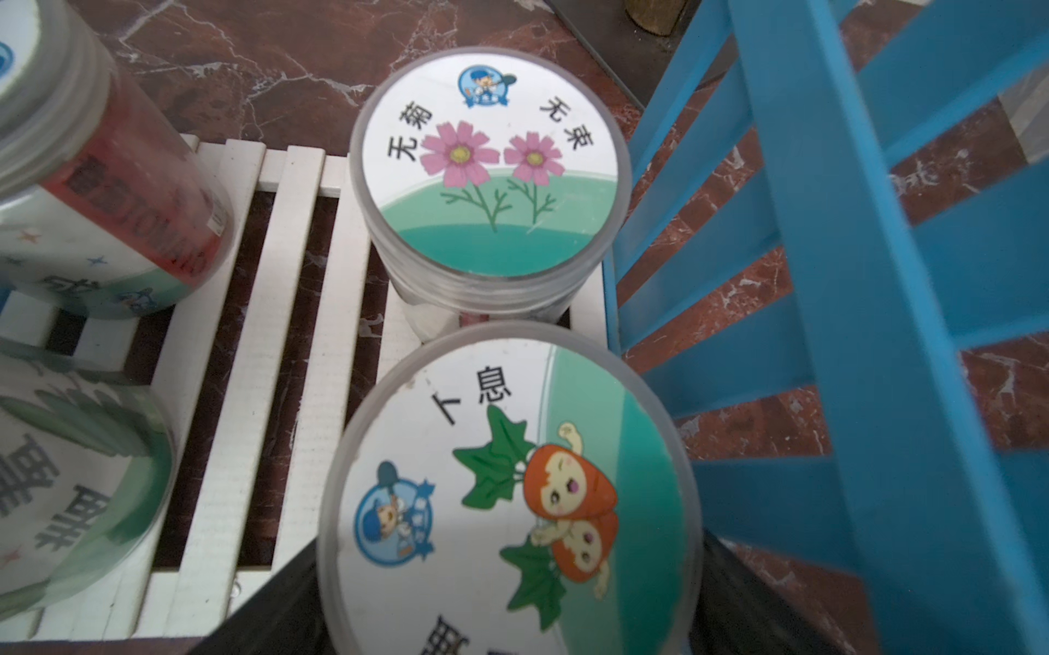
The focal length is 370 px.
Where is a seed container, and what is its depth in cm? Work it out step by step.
Location: (506, 498)
Edge pixels: (325, 487), (695, 487)
Apparent size = 695 - 325 = 370 px
Physical size ≈ 8.3 cm
Distance from the camera = focal length × physical size / apparent size = 370 × 8.3 / 370 = 8.3 cm
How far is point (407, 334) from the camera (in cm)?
17.7
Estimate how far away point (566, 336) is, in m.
0.10
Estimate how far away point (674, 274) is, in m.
0.14
